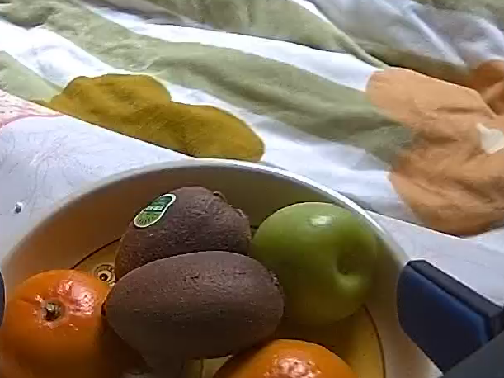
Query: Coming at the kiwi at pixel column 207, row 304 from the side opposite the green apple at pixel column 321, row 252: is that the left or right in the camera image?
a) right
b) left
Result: b
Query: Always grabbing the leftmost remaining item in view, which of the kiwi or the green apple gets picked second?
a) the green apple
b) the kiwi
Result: a
